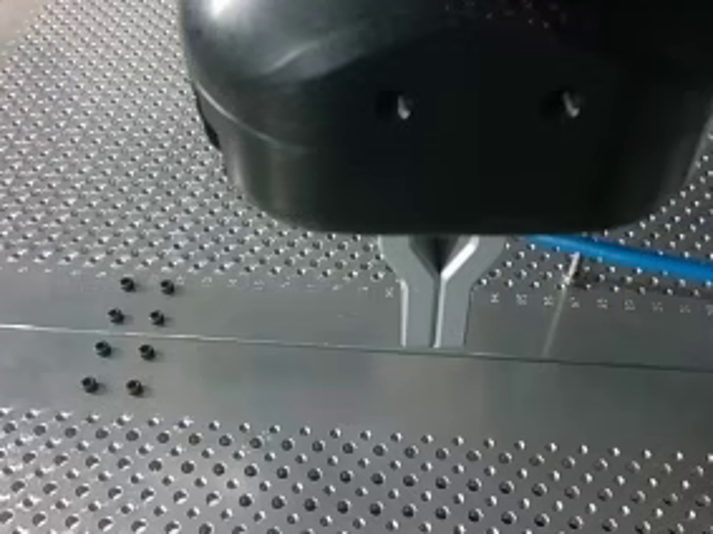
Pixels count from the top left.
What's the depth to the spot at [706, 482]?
47.1 centimetres.
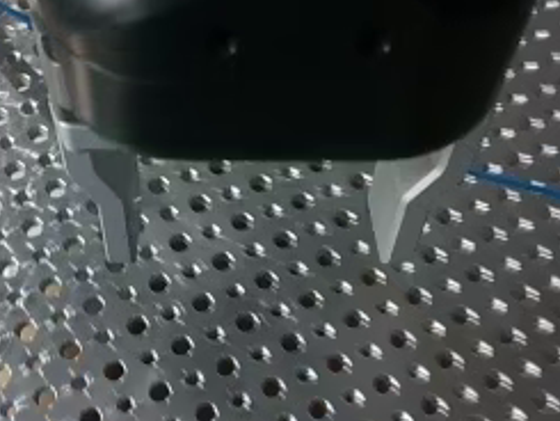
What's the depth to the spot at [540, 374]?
29.2 centimetres.
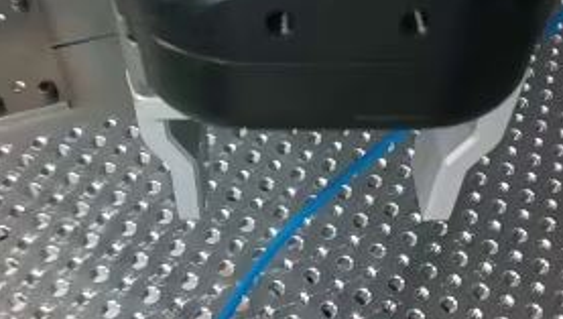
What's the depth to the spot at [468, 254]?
33.7 centimetres.
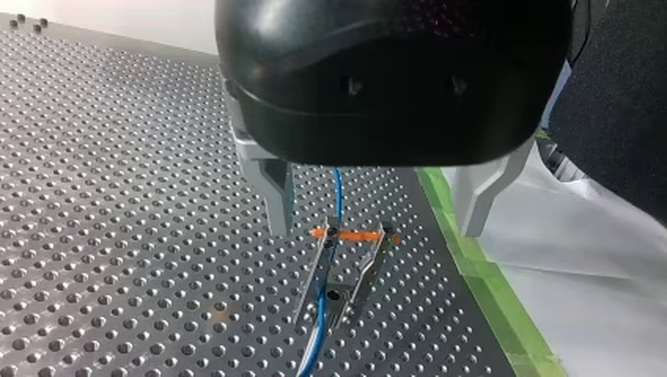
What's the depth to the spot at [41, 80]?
56.9 centimetres.
